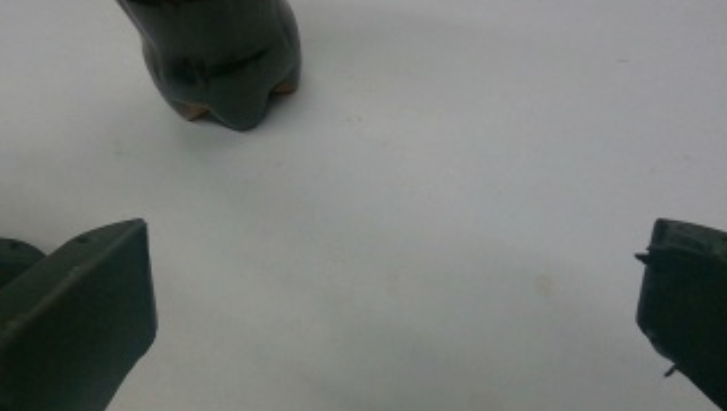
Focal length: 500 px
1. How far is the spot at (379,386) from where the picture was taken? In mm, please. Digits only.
149
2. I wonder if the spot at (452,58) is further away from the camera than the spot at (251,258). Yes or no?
yes
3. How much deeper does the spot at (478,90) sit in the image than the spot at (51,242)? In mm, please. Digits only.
37
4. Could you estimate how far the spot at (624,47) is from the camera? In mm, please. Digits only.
238
